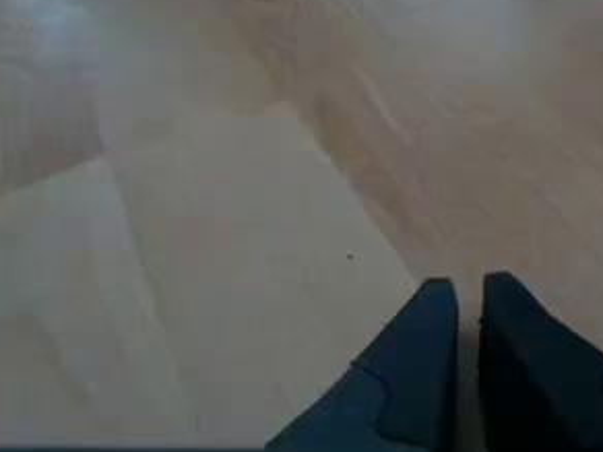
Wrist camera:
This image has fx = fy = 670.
1. From the camera's point of view, how much farther is point (x=484, y=44) than point (x=122, y=339)? Reply in plain English.
Estimated 3.3 centimetres.
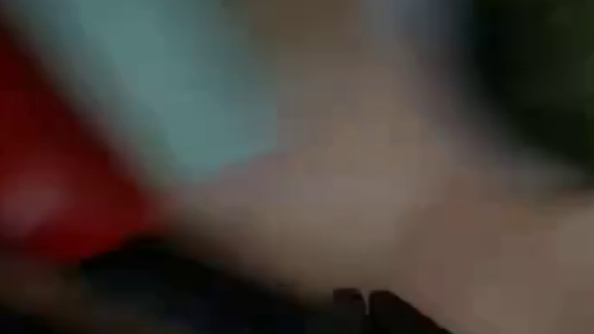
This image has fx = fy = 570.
2. From the camera's point of view, how much farther is point (x=135, y=275) than point (x=377, y=32)? Reply in plain English.
Estimated 2.6 centimetres.
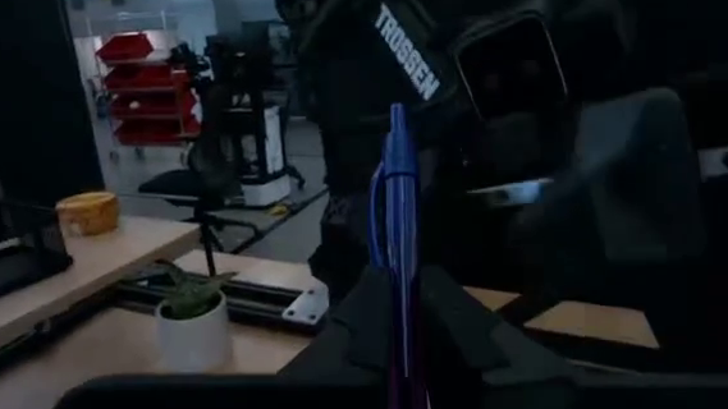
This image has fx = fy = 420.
3. From the camera's point of view, how much farther is point (x=535, y=120) than point (x=413, y=313)? Reply in plain English.
Estimated 12.0 centimetres.
